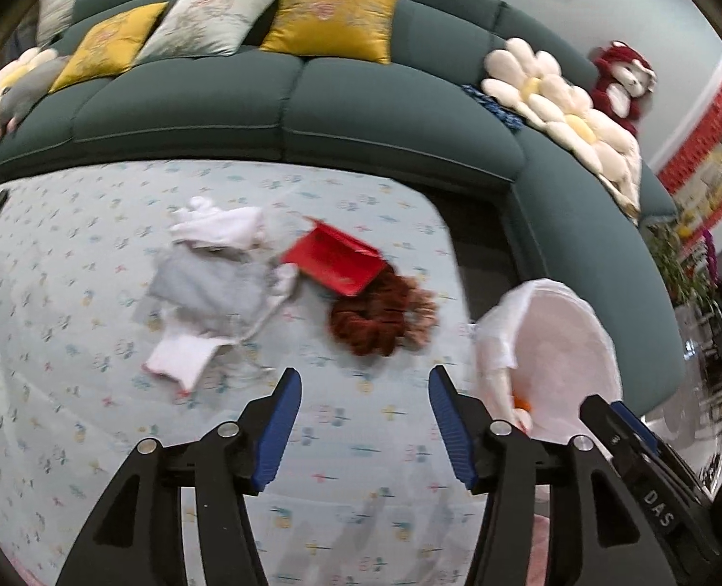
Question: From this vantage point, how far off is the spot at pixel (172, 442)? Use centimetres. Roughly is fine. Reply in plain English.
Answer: 18 cm from the camera.

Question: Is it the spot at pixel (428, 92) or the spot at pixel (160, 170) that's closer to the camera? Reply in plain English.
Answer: The spot at pixel (160, 170) is the nearer one.

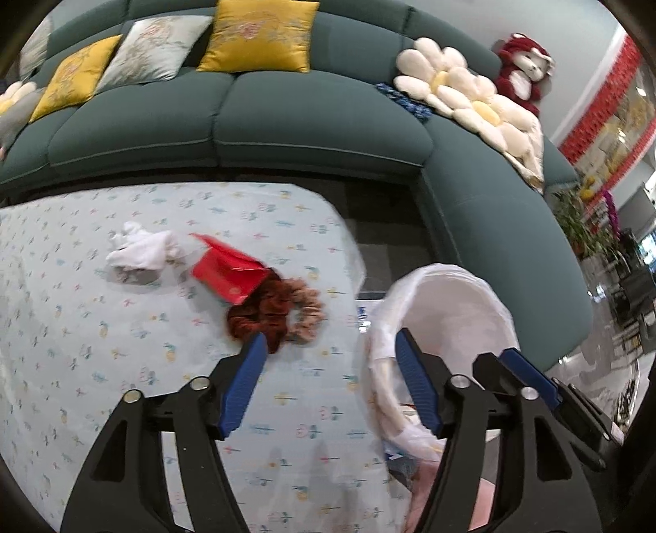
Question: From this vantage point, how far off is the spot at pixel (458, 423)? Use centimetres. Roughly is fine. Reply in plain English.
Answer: 6 cm from the camera.

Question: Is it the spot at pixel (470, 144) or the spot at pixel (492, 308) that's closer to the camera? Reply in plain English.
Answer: The spot at pixel (492, 308) is the nearer one.

